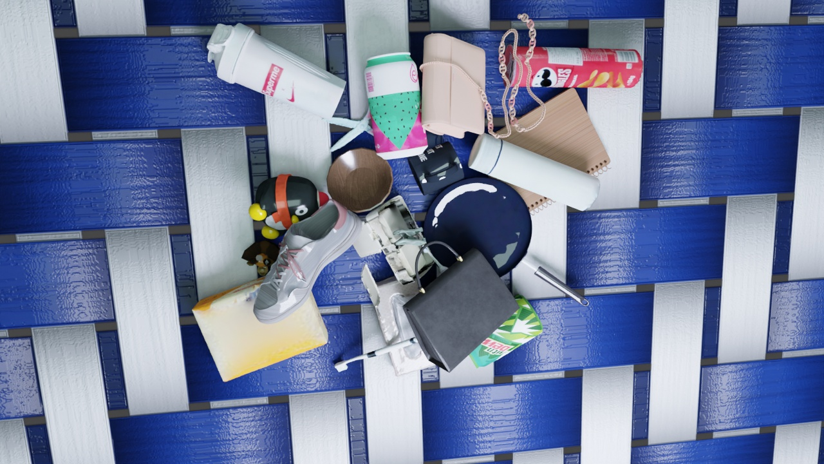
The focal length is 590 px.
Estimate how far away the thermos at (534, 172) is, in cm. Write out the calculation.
Edge pixels: (471, 148), (596, 197)
Physical span across the view ≈ 23.6 cm
Span in the image = √((596 - 471)² + (197 - 148)²) = 134 px
Depth = focal length · physical span / span in the image = 590 · 23.6 / 134 = 103.9 cm
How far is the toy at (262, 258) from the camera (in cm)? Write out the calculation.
Edge pixels: (249, 265), (275, 243)
Physical span across the view ≈ 5.9 cm
Span in the image = √((275 - 249)² + (265 - 243)²) = 34 px
Depth = focal length · physical span / span in the image = 590 · 5.9 / 34 = 102.4 cm
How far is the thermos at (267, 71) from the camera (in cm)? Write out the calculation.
Edge pixels: (209, 40), (338, 104)
Physical span across the view ≈ 23.7 cm
Span in the image = √((338 - 209)² + (104 - 40)²) = 144 px
Depth = focal length · physical span / span in the image = 590 · 23.7 / 144 = 97.1 cm
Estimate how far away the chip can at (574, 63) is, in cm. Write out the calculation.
Edge pixels: (506, 64), (642, 69)
Physical span across the view ≈ 24.0 cm
Span in the image = √((642 - 506)² + (69 - 64)²) = 136 px
Depth = focal length · physical span / span in the image = 590 · 24.0 / 136 = 104.1 cm
